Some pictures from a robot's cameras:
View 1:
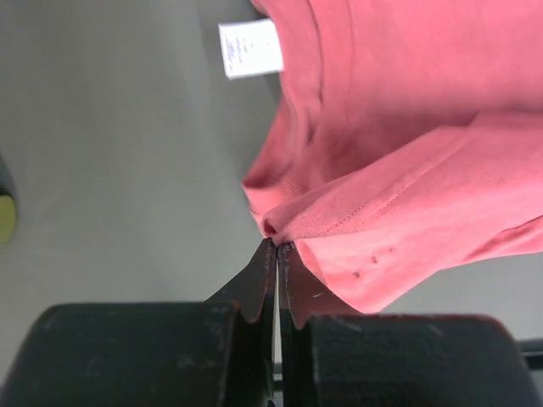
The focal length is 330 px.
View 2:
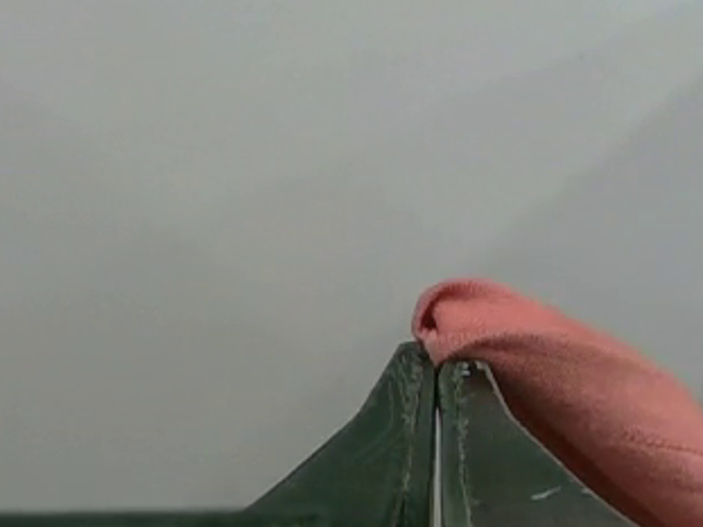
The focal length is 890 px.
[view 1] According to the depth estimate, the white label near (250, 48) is 18.0 cm from the camera.
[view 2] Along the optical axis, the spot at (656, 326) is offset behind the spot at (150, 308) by 24.4 cm.
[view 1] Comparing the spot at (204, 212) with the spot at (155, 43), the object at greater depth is the spot at (204, 212).
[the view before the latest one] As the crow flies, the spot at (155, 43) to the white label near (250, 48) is 6.8 cm.
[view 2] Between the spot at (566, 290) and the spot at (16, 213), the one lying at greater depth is the spot at (566, 290).
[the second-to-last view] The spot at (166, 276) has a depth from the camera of 27.8 cm.
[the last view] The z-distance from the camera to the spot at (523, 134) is 85.5 cm.
